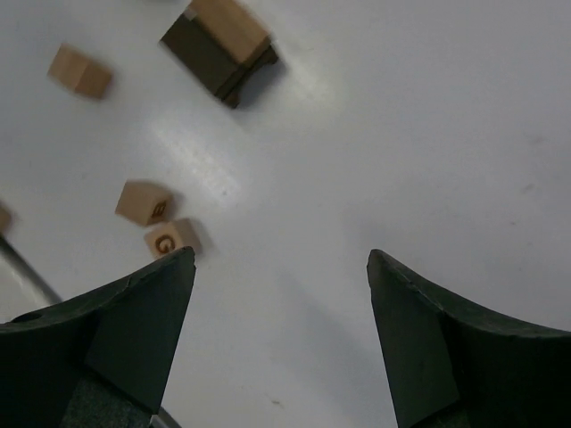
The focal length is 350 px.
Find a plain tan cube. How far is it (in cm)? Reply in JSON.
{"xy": [145, 201], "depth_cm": 28.1}
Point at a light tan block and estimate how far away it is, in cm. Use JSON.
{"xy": [80, 73], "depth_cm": 27.8}
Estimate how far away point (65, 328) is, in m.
0.066
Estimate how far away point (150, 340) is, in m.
0.104
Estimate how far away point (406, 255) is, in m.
0.285
